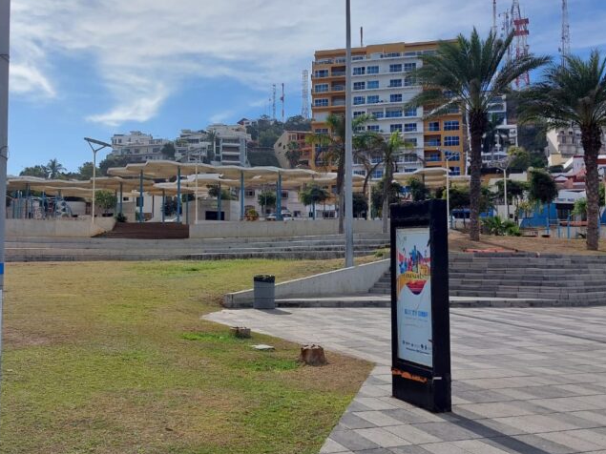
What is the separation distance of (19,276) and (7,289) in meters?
3.86

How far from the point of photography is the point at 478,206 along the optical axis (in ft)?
92.5

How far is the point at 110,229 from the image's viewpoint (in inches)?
1517

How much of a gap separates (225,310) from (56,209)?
5668 cm

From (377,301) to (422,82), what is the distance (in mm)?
15157

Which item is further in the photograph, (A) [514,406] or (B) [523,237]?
(B) [523,237]

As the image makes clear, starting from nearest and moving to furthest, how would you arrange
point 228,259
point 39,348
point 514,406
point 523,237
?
point 514,406, point 39,348, point 228,259, point 523,237

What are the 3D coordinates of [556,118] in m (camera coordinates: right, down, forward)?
(11.26, -4.82, 28.25)

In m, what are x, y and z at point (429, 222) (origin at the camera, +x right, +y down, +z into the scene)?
(1.32, -0.05, 6.58)

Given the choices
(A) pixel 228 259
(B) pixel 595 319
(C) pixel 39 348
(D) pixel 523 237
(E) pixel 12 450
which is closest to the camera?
(E) pixel 12 450

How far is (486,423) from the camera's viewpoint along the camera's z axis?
20.6 ft

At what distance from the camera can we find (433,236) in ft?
21.5

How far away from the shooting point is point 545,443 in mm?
5628

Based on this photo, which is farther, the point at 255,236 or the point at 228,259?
the point at 255,236

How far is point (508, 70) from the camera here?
93.3 feet

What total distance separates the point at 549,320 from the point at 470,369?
23.0 feet

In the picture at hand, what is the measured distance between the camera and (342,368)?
8627 millimetres

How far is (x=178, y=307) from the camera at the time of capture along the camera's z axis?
1438 cm

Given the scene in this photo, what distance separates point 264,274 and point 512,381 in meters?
12.2

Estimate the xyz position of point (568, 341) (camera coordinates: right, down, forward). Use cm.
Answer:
(490, 213, 1188)

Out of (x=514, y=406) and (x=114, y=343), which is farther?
(x=114, y=343)

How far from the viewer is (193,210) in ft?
180

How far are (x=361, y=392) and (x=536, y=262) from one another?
1692cm
